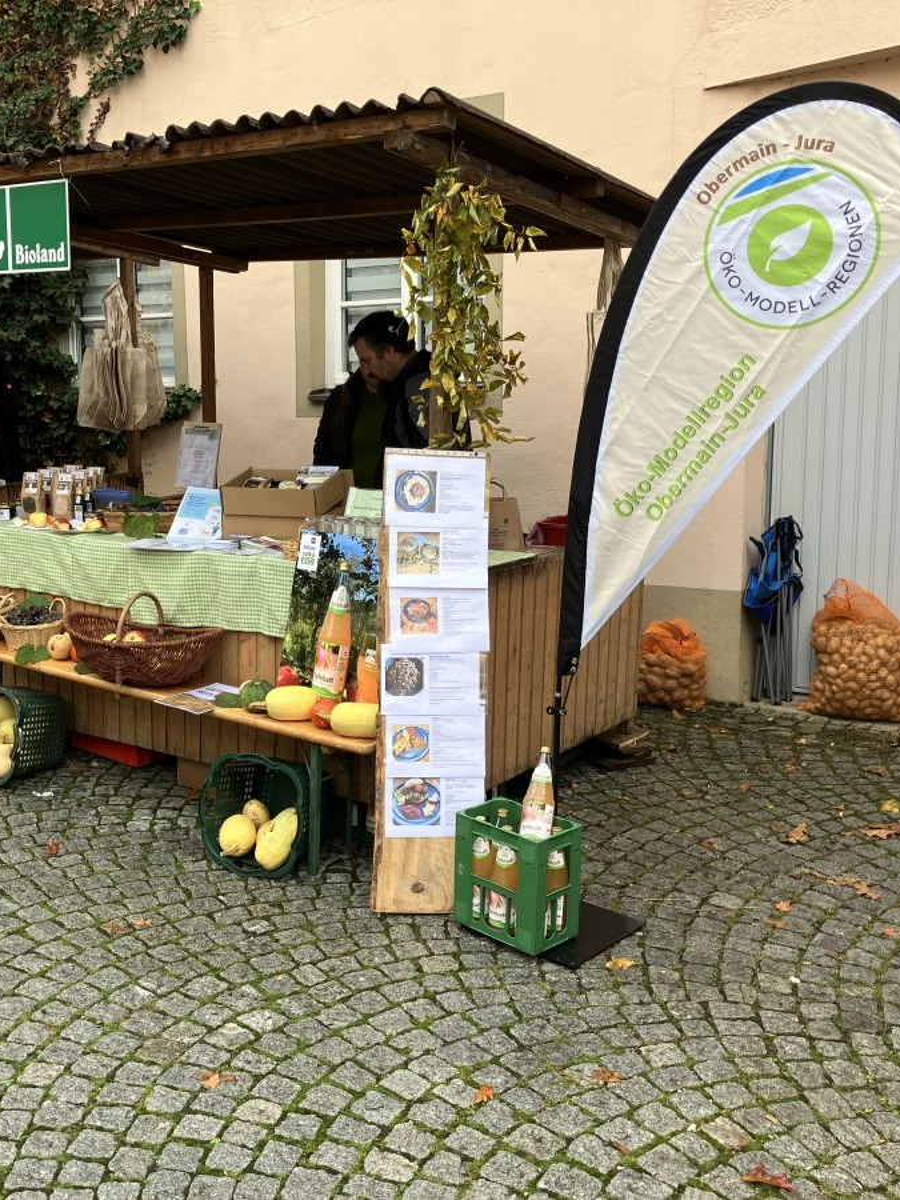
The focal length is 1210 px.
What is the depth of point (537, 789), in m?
3.852
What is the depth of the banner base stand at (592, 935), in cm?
402.0
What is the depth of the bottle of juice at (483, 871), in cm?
403.9
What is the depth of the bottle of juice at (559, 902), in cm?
387.9
